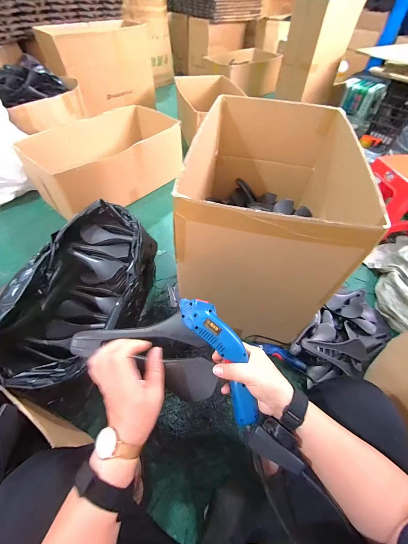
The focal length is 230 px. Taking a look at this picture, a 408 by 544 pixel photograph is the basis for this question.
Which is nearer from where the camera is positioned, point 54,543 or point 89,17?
point 54,543

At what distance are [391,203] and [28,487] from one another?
157.8 centimetres

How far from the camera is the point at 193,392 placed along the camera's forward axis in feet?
1.157

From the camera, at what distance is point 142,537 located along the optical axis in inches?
14.33

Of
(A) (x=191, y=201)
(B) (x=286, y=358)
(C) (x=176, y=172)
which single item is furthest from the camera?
(C) (x=176, y=172)

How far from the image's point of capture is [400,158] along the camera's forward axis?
116.0 cm

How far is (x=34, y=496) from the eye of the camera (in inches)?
13.12

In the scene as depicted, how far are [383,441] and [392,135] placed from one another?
2.200 meters

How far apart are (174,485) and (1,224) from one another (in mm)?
1425

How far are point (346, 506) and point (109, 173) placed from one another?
136.4cm

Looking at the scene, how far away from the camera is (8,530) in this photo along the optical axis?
0.969 feet

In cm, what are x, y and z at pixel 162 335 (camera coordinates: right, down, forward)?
(-6.8, 10.5, 38.2)

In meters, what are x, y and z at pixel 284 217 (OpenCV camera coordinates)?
(0.145, -0.098, 0.414)

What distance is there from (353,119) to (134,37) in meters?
1.984

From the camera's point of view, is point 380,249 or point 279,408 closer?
point 279,408

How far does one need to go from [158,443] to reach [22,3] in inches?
97.14

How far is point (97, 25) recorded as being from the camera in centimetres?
166.9

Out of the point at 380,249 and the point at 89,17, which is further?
the point at 89,17

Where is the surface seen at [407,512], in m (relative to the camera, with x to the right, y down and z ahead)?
(0.229, 0.270, 0.259)

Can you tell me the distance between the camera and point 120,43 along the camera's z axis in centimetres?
156.8

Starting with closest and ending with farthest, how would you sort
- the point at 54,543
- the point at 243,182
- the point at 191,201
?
the point at 54,543, the point at 191,201, the point at 243,182

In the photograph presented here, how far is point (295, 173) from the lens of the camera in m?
0.973

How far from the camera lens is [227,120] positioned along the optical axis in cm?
83.0
